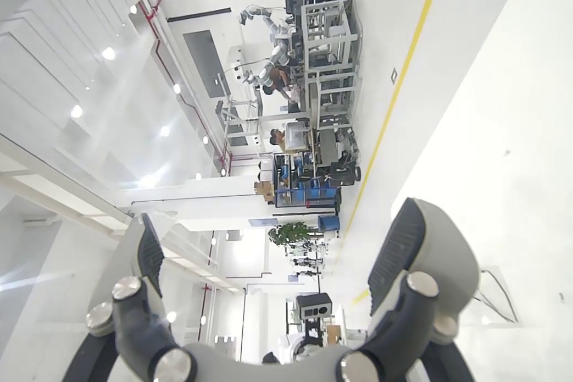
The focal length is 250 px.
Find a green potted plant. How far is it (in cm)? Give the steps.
Position in the image: (289, 233)
Endpoints: (269, 236), (308, 231)
Span in the image = √((308 − 269)² + (236 − 231)²) = 39 px
Actual span ≈ 105.3 cm
Distance = focal length × actual span ÷ span in the image = 250 × 105.3 ÷ 39 = 675.0 cm
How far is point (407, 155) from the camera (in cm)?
226.7
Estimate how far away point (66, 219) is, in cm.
461.1
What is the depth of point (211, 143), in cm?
753.3
